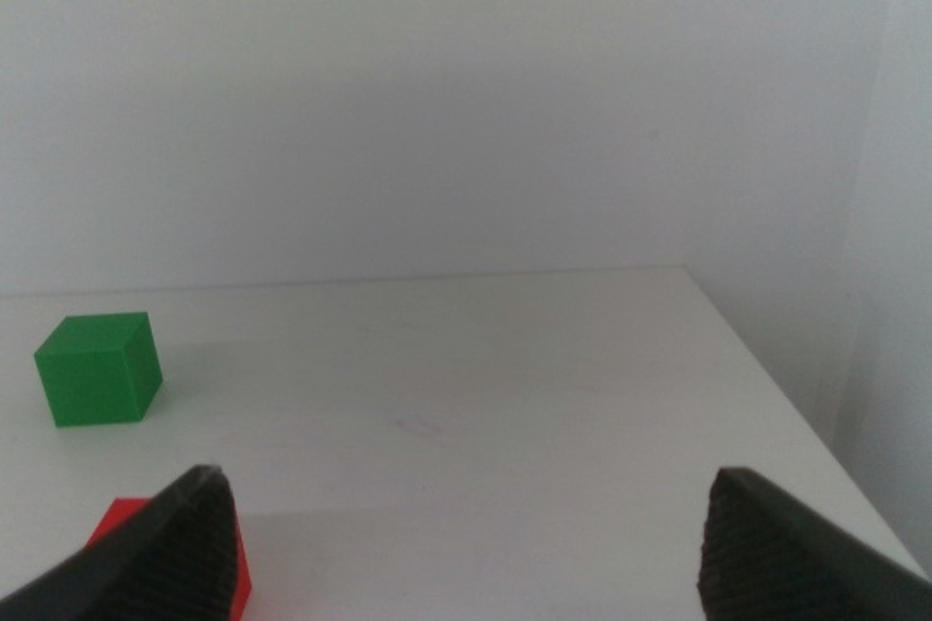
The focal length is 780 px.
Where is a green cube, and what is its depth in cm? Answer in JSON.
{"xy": [95, 356], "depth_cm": 45.4}
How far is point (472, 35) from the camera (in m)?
0.579
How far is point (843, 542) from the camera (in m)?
0.092
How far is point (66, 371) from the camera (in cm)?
45.7
